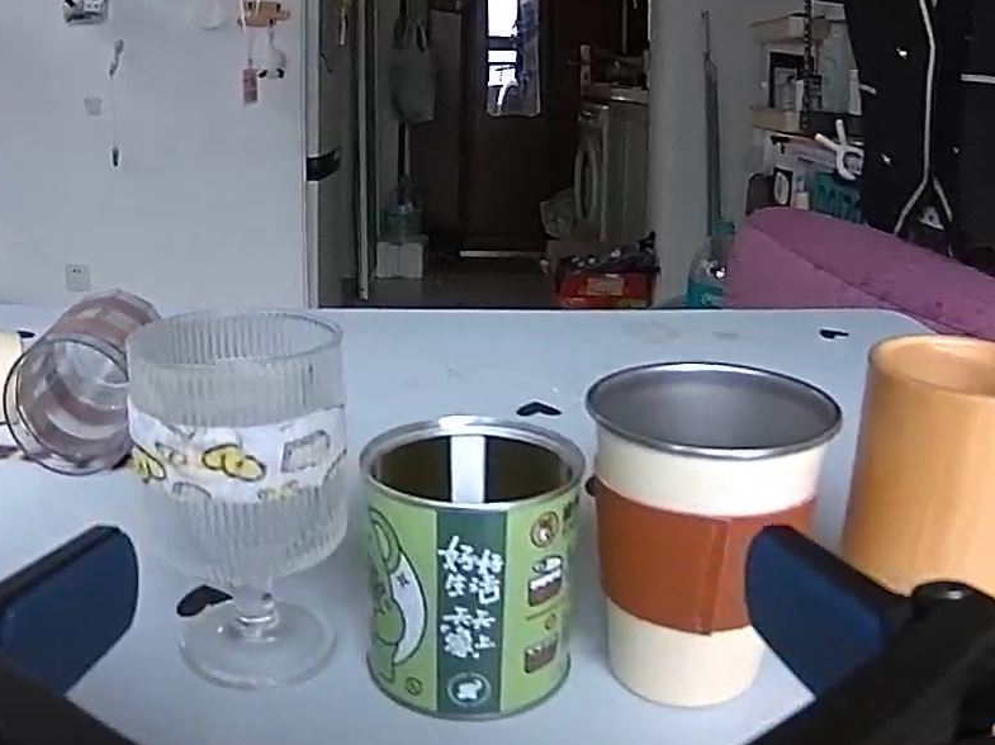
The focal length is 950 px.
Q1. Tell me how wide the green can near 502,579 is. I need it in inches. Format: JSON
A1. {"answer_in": 2.5}

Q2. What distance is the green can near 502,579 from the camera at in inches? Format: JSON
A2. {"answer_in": 10.9}

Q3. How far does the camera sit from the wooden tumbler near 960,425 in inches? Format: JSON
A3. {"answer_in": 9.8}

